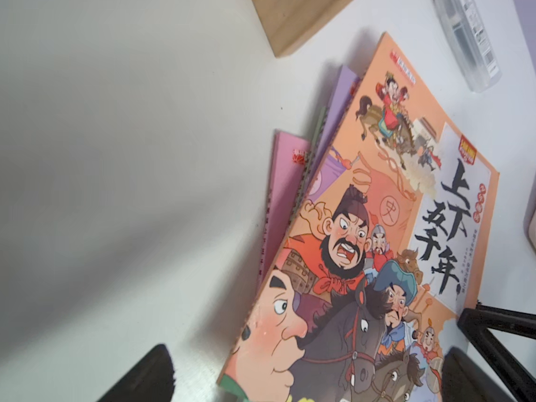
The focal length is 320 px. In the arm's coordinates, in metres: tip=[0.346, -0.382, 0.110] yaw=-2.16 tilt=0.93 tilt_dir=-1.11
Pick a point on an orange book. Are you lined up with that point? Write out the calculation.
Orange book: pixel (372, 281)
Going straight down, the gripper lands at: (217, 329)
Gap right in the image: about 0.094 m
Gap up in the image: about 0.022 m
Image right, in the arm's axes = (cos(yaw), sin(yaw)) = (cos(-2.16), sin(-2.16)) = (-0.556, -0.831)
Image up, in the arm's axes = (-sin(yaw), cos(yaw)) = (0.831, -0.556)
Move = gap right * image right + gap up * image up = 0.094 * (-0.556, -0.831) + 0.022 * (0.831, -0.556) = (-0.034, -0.090) m
Target = tip + move = (0.346, -0.382) + (-0.034, -0.090) = (0.312, -0.472) m
Length of the move = sqrt((-0.034)^2 + (-0.090)^2) = 0.096 m
Lined up (within 0.02 m)? 0.096 >= 0.02, so no
